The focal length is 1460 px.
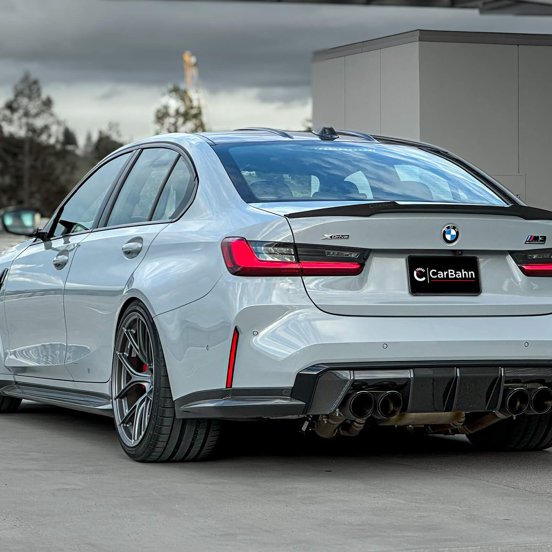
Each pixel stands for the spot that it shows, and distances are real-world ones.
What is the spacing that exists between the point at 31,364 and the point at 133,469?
5.80ft

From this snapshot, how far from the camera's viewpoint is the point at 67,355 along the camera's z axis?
7.71 meters

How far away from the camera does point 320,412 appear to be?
20.1 feet

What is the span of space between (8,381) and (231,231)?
2.83 m

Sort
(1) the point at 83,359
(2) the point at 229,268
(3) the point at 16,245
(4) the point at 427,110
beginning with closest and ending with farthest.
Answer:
(2) the point at 229,268 < (1) the point at 83,359 < (3) the point at 16,245 < (4) the point at 427,110

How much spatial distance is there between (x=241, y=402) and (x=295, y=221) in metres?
0.80

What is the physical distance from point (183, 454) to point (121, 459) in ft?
1.24

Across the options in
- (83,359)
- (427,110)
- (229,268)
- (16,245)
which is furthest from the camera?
(427,110)

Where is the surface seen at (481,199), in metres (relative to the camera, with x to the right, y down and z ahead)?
(0.98, -0.36, 6.93)

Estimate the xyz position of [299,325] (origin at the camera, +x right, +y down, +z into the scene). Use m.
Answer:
(0.10, 0.21, 6.12)

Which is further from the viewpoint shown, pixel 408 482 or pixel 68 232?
pixel 68 232

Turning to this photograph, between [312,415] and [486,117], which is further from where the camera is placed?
[486,117]

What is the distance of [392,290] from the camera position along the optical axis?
6.26 meters

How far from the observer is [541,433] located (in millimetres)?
7252

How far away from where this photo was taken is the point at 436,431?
23.5ft

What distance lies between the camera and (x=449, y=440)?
26.1 feet

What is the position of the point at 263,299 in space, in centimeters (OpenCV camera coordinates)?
(-5, 10, 612)

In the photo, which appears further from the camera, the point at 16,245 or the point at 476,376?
the point at 16,245

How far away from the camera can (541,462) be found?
7.03m

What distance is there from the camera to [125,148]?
7927 mm

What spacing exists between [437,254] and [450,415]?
74 cm

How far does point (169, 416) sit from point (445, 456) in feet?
4.86

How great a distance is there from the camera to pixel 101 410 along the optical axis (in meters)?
7.29
